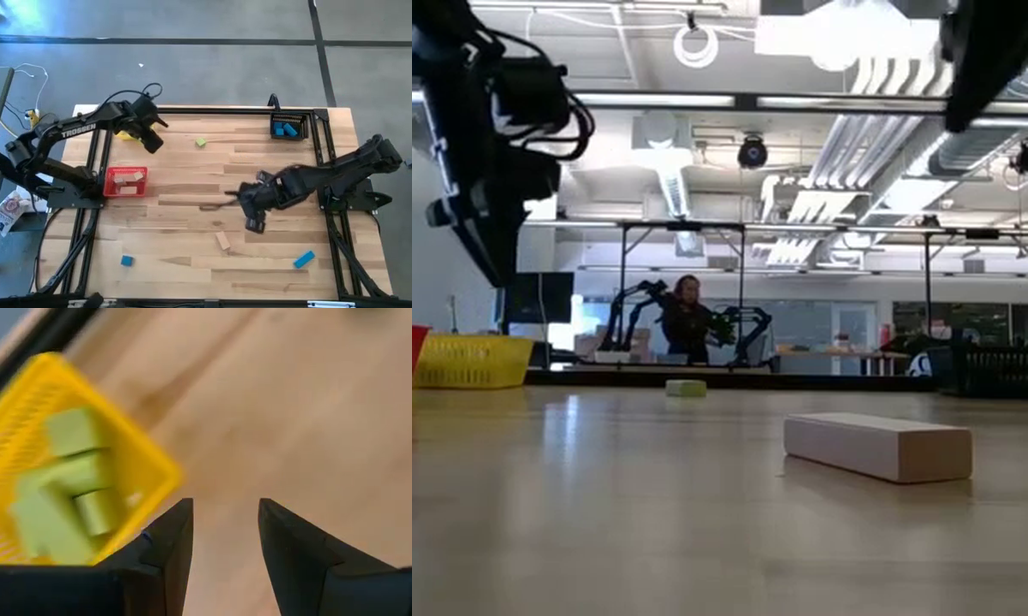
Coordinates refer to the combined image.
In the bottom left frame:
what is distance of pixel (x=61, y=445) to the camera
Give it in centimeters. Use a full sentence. From the viewpoint of this photo, pixel (x=61, y=445) is 19.0 cm away.
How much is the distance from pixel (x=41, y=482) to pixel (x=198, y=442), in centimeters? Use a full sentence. From pixel (x=41, y=482) to pixel (x=198, y=442) it is 11.5 cm.
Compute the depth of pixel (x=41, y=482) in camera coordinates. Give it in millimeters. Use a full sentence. Pixel (x=41, y=482) sits 189 mm from the camera.
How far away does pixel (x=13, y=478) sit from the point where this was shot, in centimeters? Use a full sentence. The distance from the camera to pixel (x=13, y=478) is 21.6 cm.
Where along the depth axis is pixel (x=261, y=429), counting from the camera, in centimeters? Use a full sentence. Relative to the camera, pixel (x=261, y=429) sits at a depth of 21.6 cm.
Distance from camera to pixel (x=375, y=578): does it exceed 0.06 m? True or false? False
